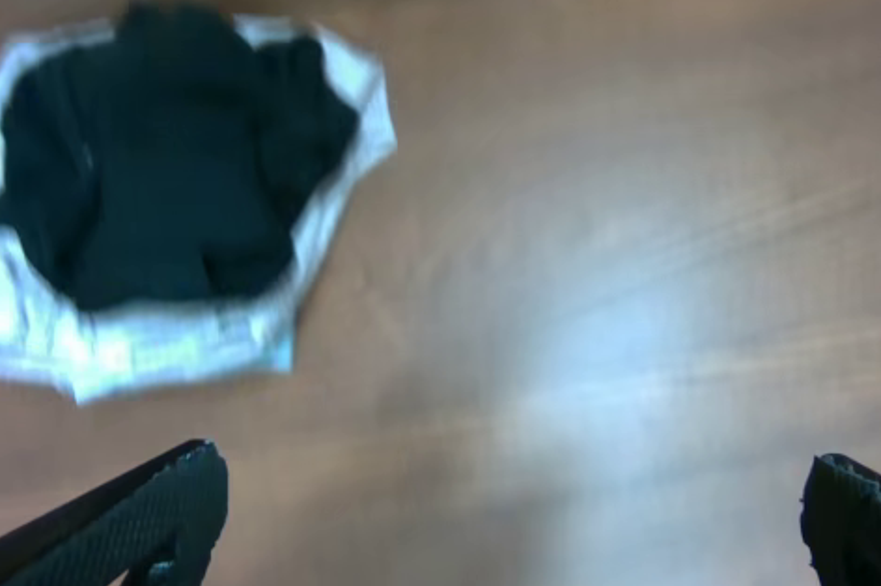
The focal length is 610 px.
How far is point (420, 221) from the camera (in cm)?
49.8
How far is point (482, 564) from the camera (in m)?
0.431
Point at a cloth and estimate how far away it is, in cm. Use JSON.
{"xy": [125, 349], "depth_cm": 40.3}
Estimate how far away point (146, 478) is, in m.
0.077
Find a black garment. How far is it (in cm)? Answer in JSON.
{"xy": [178, 131], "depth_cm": 36.8}
